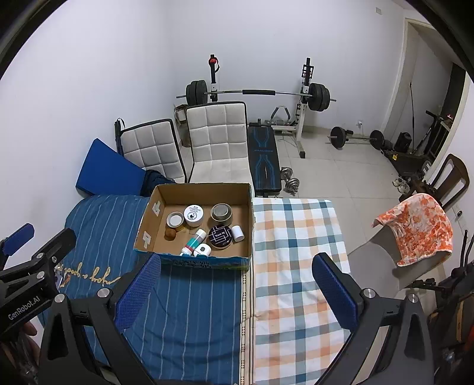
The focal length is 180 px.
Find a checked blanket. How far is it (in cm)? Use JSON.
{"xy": [296, 266], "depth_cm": 51.0}
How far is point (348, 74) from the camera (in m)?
1.575
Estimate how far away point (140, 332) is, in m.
0.382
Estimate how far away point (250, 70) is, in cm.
169.6
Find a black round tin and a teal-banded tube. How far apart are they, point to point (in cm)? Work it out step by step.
Black round tin: pixel (219, 236), depth: about 55.9 cm
Teal-banded tube: pixel (194, 241), depth: about 55.4 cm
Offset across the image: about 8.3 cm
Depth offset = 55.9 - 55.4 = 0.5 cm
Total distance = sqrt(offset across the image^2 + depth offset^2) = sqrt(8.3^2 + 0.5^2) = 8.3 cm
